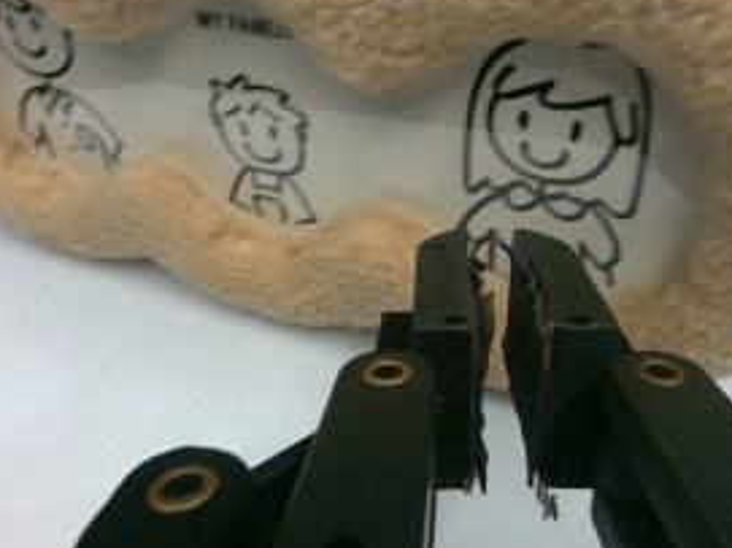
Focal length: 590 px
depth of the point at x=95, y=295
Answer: I'd estimate 22.7 centimetres.
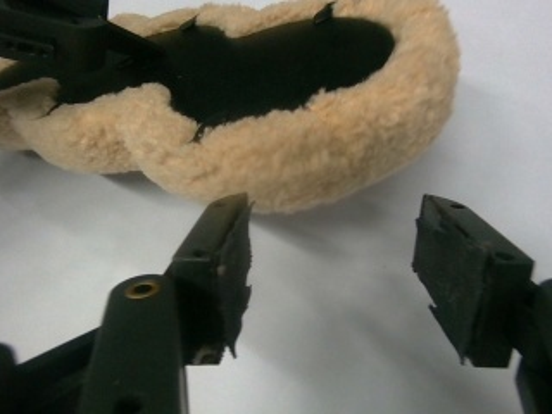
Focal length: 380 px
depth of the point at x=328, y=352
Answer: I'd estimate 14.5 centimetres.
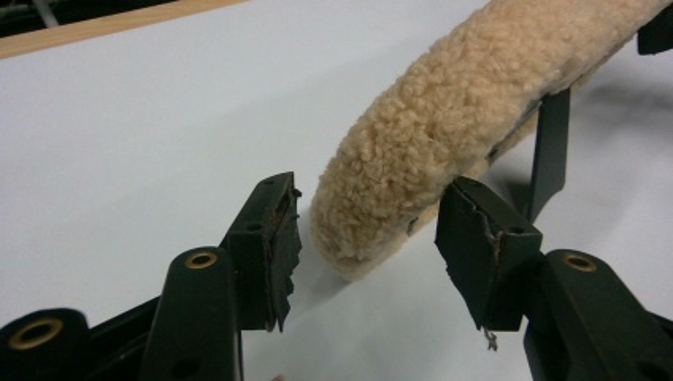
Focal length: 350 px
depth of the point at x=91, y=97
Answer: I'd estimate 24.8 centimetres.
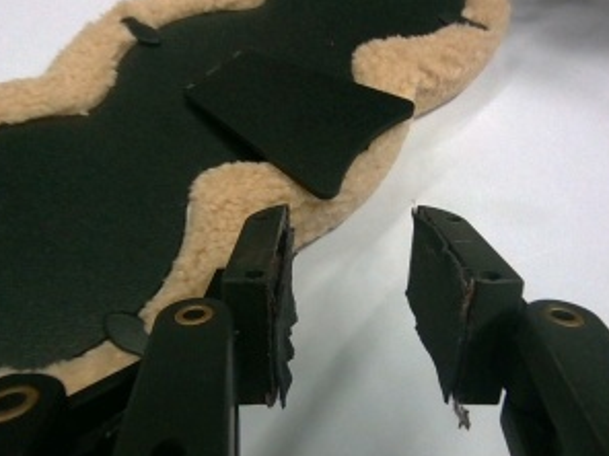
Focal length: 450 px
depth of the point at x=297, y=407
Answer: I'd estimate 12.8 centimetres.
